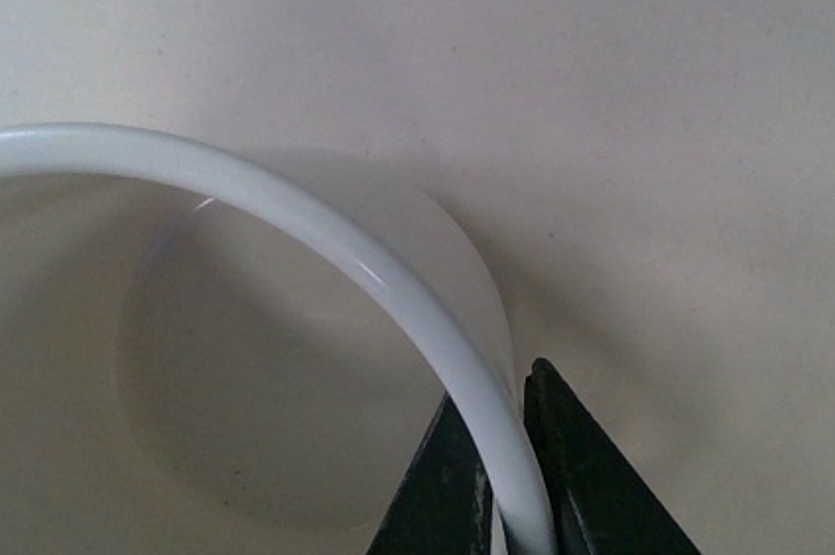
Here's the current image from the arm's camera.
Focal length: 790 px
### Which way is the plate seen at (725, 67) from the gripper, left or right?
right

